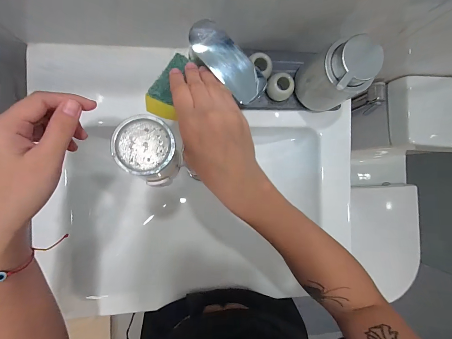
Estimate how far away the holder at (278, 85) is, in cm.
40.9
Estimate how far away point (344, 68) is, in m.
0.337
